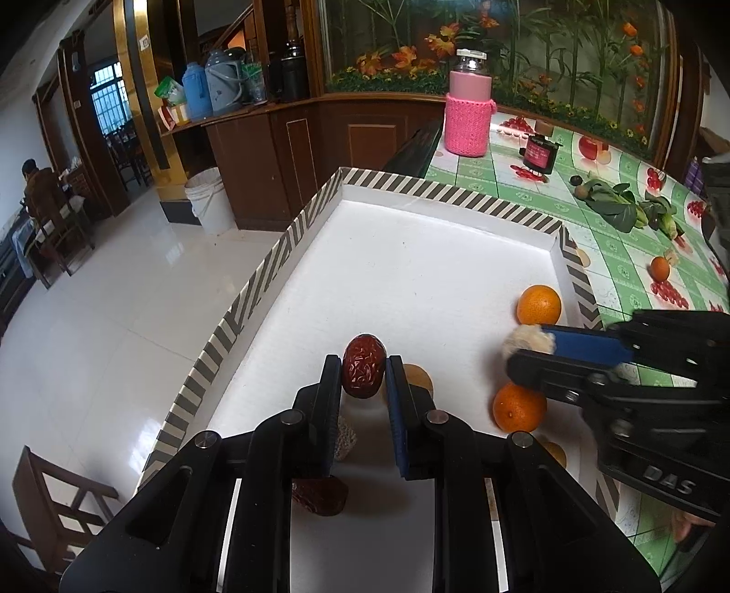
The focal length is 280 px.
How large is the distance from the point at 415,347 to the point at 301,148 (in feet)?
4.443

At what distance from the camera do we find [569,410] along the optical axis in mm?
131

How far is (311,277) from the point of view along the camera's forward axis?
0.656 feet

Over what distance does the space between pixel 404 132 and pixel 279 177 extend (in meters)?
0.645

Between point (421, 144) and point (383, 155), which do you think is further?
point (383, 155)

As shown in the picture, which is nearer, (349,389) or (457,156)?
(349,389)

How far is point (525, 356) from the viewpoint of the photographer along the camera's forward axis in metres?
0.107

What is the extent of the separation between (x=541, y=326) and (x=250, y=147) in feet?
4.713

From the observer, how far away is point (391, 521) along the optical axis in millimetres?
102

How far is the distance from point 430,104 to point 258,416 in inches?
49.66

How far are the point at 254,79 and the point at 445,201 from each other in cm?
140.3

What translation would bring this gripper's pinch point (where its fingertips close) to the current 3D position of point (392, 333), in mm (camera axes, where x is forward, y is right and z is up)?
(43, 19, 13)

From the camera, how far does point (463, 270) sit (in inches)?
8.30

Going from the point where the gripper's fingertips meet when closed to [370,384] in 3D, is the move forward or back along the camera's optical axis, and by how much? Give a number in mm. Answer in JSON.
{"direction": "back", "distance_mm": 18}

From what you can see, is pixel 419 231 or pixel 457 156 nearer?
pixel 419 231

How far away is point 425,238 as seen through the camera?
9.22 inches

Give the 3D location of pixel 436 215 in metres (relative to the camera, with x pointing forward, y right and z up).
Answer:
(0.249, 0.070, 0.077)

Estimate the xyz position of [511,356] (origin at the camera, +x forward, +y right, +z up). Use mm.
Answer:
(114, 69, -27)

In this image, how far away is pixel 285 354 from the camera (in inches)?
6.31

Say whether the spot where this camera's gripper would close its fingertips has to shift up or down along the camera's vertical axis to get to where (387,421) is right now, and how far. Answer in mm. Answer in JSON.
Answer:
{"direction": "down", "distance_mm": 30}

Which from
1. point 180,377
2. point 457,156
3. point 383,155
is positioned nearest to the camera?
point 457,156

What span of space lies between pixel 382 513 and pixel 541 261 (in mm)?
240

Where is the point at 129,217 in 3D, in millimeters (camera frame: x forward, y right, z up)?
(2068, -2386, 832)

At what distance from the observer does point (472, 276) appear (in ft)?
0.679

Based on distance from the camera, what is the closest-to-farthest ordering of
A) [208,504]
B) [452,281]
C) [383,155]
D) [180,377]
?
[208,504]
[452,281]
[180,377]
[383,155]

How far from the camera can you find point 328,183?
22.2 centimetres

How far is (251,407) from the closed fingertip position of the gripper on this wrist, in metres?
0.065
